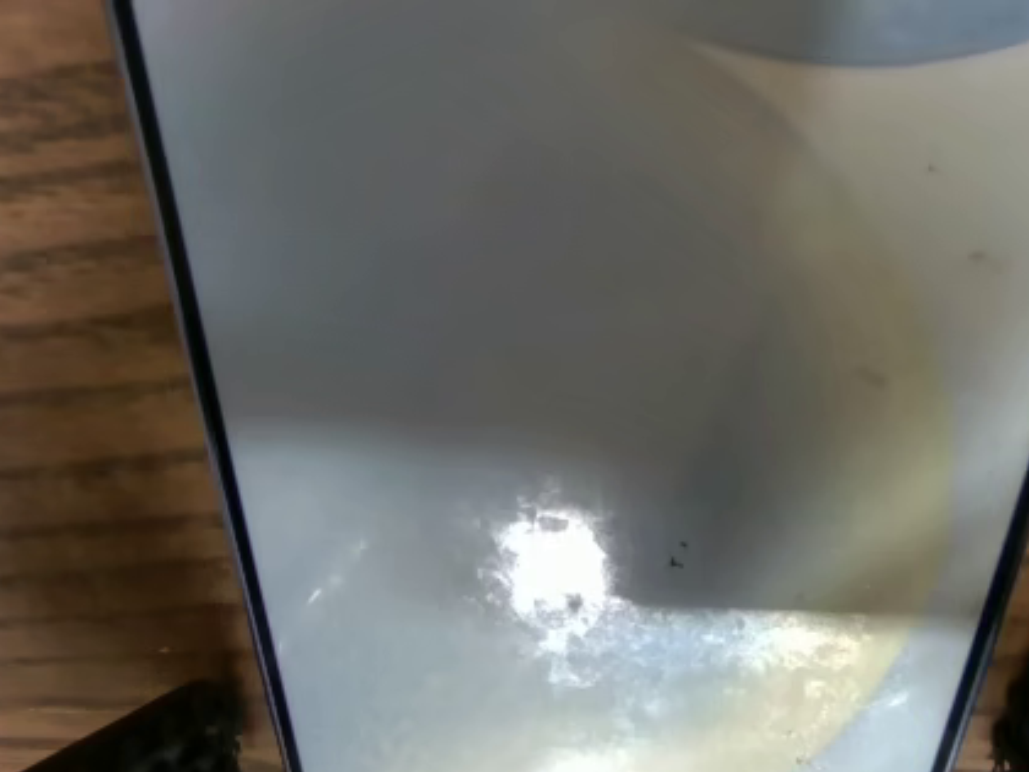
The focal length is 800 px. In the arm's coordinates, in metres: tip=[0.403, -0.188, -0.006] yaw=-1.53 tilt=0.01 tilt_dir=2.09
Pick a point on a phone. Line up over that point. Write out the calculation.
Phone: at (640, 268)
Where the gripper would land: (589, 724)
Offset right in the image ≈ 0.004 m
Offset up in the image ≈ 0.057 m
Image right, in the arm's axes = (cos(yaw), sin(yaw)) = (cos(-1.53), sin(-1.53)) = (0.041, -0.999)
Image up, in the arm's axes = (-sin(yaw), cos(yaw)) = (0.999, 0.041)
Move = offset right × image right + offset up × image up = 0.004 × (0.041, -0.999) + 0.057 × (0.999, 0.041) = (0.057, -0.002) m
Goal = tip + move = (0.403, -0.188) + (0.057, -0.002) = (0.460, -0.190) m
Distance to move = √(0.057² + (-0.002)²) = 0.057 m
Lined up already (within 0.02 m)? 0.057 ≥ 0.02, so no
